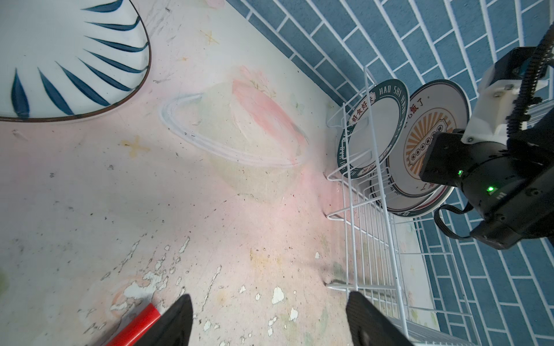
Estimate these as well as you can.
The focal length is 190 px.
sideways alignment to the red marker at (135, 323) (m; count left as positive): 0.11
the red marker at (135, 323) vert. offset from the gripper axis, wrist cam (m; positive means up): -0.07
the red marker at (135, 323) forward distance from tips along the gripper's pointing direction (m): 0.03
